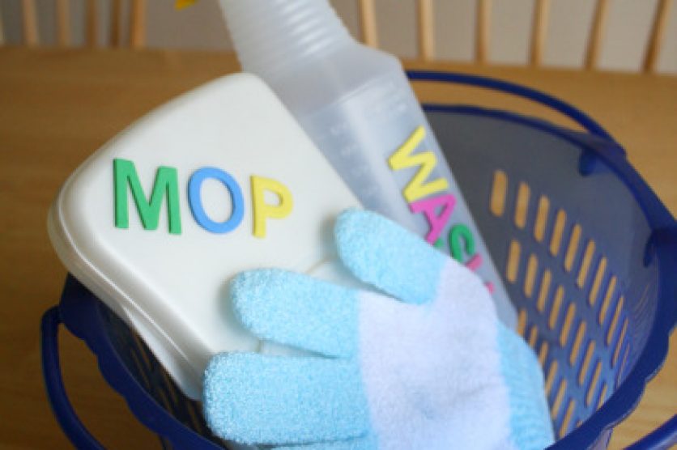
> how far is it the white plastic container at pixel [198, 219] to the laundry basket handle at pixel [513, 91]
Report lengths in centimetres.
22
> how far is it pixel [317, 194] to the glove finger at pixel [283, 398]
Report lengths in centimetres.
12
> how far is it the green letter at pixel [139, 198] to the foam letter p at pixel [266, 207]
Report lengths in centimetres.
7
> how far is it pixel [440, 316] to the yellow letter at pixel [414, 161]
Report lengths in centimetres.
9
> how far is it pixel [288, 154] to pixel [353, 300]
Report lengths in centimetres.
8
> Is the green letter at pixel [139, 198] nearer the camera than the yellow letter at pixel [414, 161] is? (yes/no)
Yes.
